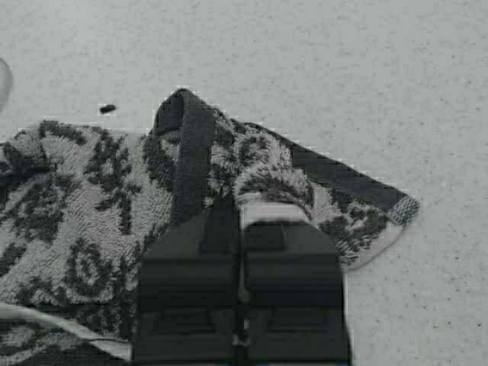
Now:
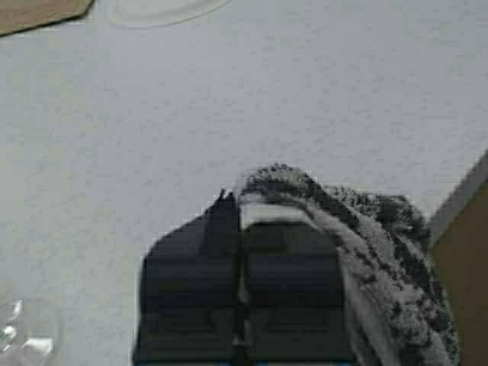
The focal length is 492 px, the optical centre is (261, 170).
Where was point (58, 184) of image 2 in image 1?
[198, 41]
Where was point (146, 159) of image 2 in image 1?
[321, 28]
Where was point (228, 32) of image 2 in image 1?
out of view
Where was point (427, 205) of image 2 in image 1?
out of view
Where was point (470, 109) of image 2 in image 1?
out of view
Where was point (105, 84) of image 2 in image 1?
out of view
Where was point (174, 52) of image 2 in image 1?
out of view
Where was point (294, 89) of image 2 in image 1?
out of view
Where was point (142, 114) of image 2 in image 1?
out of view
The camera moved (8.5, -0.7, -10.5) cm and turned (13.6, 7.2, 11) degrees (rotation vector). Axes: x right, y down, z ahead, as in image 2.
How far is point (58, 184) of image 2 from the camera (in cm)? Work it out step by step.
Same point in image 1: (198, 41)
Lens distortion: small
With the camera's turn undone = (198, 41) rotated by (-13.6, -7.2, -11) degrees = (124, 178)
Parallax in x = 124 - 58 = 66 px
Pixels from centre = 124 - 261 = -137 px
Depth = (focal length * move right - pixels from centre * move ahead) / parallax = (492 * 8.5 - (-137) * (-10.5)) / 66 = (4182 - 1438.5) / 66 = 2743.5 / 66 = 41.6 cm
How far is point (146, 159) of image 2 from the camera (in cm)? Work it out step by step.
Same point in image 1: (321, 28)
Lens distortion: small
With the camera's turn undone = (321, 28) rotated by (-13.6, -7.2, -11) degrees = (242, 146)
Parallax in x = 242 - 146 = 96 px
Pixels from centre = 242 - 261 = -19 px
Depth = (focal length * move right - pixels from centre * move ahead) / parallax = (492 * 8.5 - (-19) * (-10.5)) / 96 = (4182 - 199.5) / 96 = 3982.5 / 96 = 41.5 cm
